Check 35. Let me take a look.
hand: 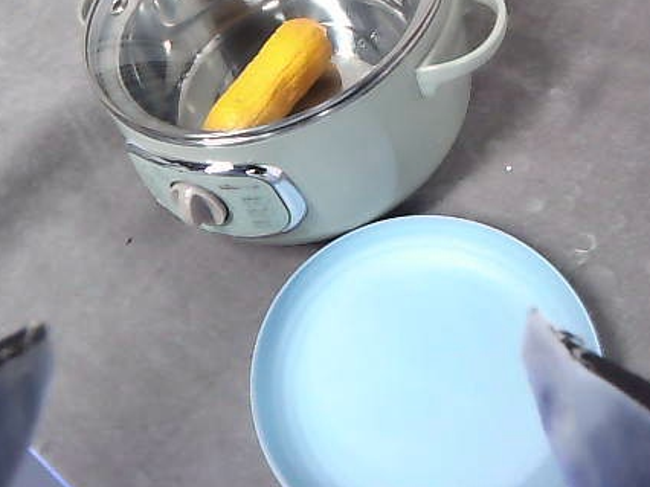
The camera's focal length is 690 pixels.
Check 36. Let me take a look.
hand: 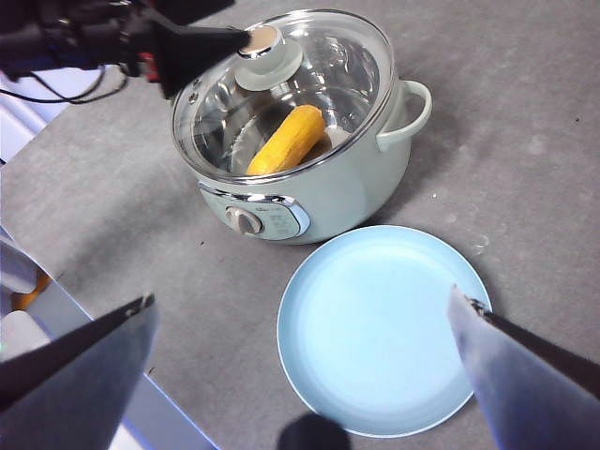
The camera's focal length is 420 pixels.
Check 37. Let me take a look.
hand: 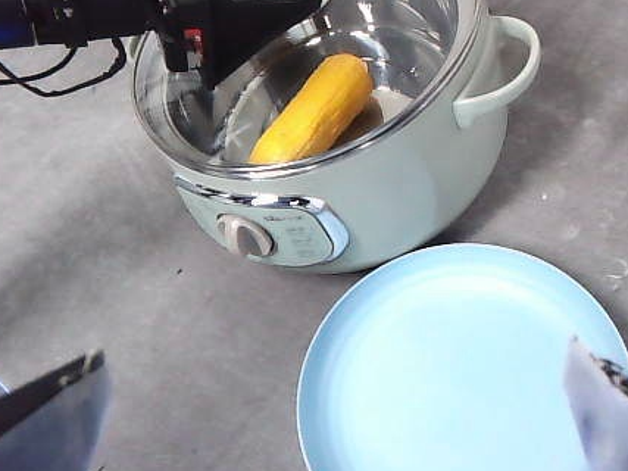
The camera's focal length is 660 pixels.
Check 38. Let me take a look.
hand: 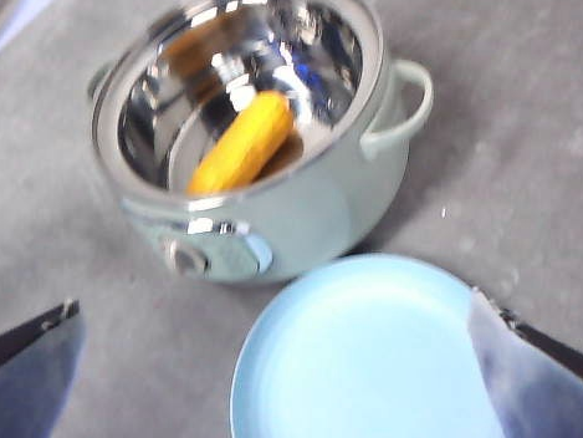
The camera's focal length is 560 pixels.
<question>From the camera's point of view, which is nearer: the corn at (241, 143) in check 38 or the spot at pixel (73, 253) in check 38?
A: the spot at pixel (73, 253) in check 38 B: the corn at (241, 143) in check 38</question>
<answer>B: the corn at (241, 143) in check 38</answer>
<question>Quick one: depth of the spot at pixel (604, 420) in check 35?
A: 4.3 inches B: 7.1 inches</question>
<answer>A: 4.3 inches</answer>
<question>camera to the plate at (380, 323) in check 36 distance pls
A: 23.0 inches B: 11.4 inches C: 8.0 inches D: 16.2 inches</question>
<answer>D: 16.2 inches</answer>
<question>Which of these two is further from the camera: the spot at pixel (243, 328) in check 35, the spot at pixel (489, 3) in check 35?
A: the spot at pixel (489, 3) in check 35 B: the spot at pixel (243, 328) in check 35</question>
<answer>B: the spot at pixel (243, 328) in check 35</answer>
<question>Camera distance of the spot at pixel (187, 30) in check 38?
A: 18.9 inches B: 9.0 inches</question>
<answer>A: 18.9 inches</answer>
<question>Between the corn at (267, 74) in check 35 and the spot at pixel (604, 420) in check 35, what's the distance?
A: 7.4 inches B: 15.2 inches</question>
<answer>B: 15.2 inches</answer>
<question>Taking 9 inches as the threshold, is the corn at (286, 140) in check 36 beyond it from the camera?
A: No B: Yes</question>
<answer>B: Yes</answer>
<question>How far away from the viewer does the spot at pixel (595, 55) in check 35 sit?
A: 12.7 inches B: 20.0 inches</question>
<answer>B: 20.0 inches</answer>
